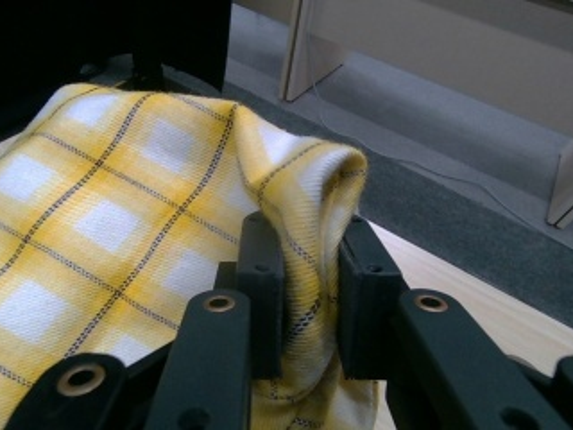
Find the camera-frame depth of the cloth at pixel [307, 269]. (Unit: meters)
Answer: 0.08 m
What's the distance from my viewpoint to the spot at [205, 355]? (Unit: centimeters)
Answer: 5 cm
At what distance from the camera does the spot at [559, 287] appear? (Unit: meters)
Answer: 1.33 m
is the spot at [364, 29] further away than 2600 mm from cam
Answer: No
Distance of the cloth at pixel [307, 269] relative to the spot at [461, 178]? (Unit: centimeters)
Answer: 173 cm
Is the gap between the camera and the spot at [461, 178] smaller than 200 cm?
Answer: Yes
